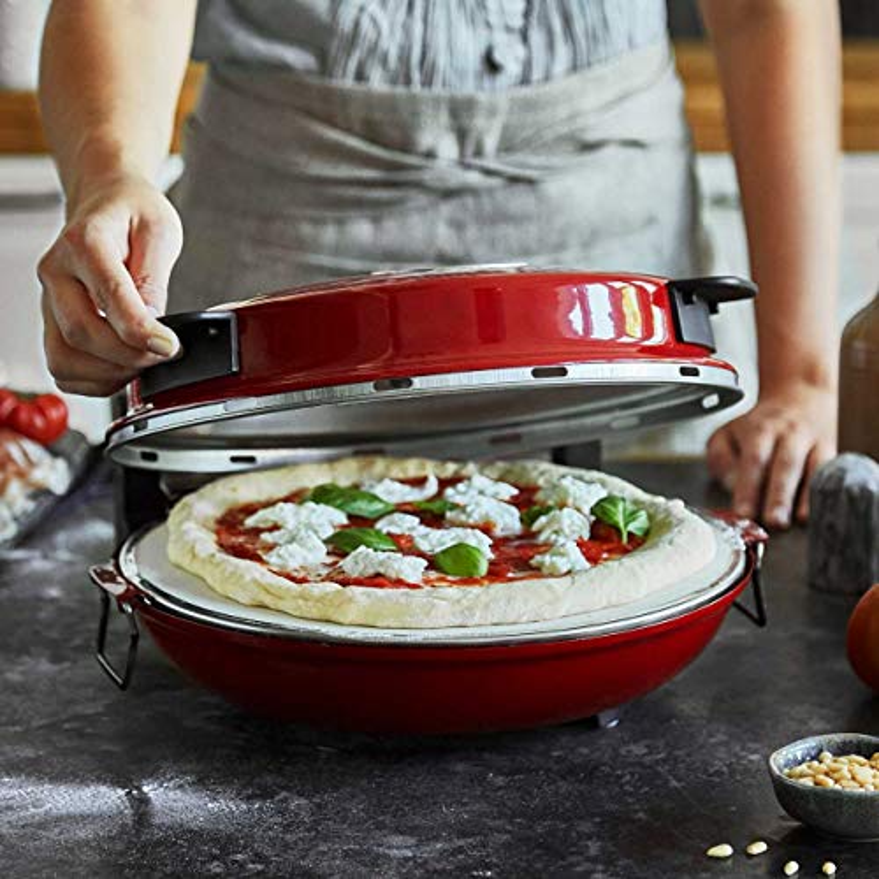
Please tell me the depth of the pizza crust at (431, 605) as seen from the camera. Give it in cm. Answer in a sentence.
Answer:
The pizza crust at (431, 605) appears at a camera distance of 113.0cm.
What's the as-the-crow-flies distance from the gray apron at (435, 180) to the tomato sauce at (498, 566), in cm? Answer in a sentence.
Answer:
The Euclidean distance from the gray apron at (435, 180) to the tomato sauce at (498, 566) measures 57.6cm.
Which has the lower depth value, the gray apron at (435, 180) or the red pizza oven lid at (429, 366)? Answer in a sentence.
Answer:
Comparing how far the gray apron at (435, 180) and the red pizza oven lid at (429, 366) are from the camera, the nearer is the red pizza oven lid.
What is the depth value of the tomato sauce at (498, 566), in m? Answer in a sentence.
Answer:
The distance from the camera to the tomato sauce at (498, 566) is 1.212m.
